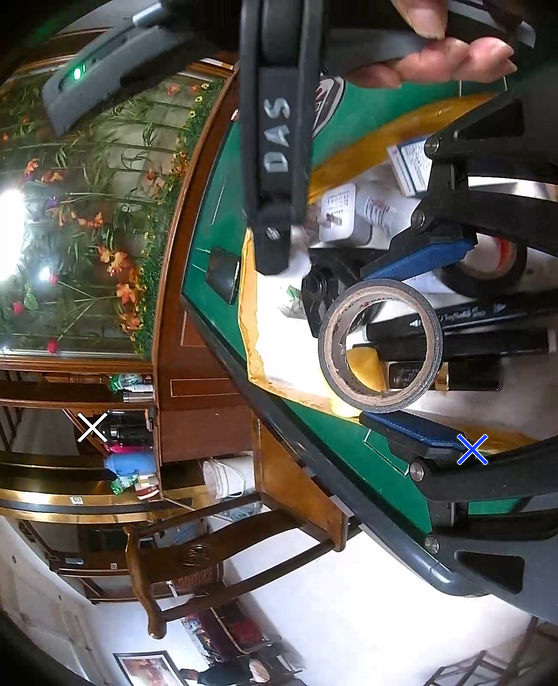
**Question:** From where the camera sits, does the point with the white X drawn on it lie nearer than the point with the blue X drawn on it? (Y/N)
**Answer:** N.

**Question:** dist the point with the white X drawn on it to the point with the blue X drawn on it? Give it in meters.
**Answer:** Approximately 2.028 meters.

